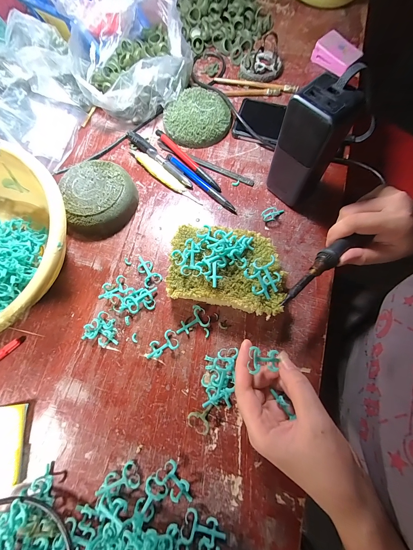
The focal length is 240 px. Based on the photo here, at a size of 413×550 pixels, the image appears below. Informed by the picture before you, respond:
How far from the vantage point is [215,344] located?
0.280 meters

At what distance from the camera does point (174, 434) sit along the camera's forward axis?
0.253 metres

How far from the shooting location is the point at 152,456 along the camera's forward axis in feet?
0.811

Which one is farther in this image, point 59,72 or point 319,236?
point 59,72

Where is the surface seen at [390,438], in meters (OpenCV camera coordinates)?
(0.144, 0.128, 0.185)

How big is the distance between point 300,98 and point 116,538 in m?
0.435

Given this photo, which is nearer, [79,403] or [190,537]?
[190,537]

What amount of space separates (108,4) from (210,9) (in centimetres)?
19.3

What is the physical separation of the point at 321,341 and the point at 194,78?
0.482 m

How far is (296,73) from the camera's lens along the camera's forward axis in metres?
0.421

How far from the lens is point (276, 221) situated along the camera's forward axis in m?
0.327

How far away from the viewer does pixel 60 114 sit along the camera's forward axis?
38.5cm

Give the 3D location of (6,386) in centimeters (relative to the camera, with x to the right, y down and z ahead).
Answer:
(-23.1, 12.9, 27.5)

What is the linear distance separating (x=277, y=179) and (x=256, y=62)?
27.5 cm

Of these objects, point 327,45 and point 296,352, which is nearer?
point 296,352

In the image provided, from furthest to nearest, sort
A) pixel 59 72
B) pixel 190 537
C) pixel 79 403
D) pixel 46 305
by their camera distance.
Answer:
pixel 59 72 > pixel 46 305 > pixel 79 403 > pixel 190 537

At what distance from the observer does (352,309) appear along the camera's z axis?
35.5cm

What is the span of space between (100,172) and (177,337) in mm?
245

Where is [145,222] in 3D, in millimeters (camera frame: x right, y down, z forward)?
(-86, -75, 336)

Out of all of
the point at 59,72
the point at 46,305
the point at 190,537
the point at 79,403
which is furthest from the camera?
the point at 59,72

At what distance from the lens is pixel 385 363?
216 millimetres

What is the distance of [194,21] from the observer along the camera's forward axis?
1.445 feet

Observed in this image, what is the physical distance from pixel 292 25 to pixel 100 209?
1.721 ft
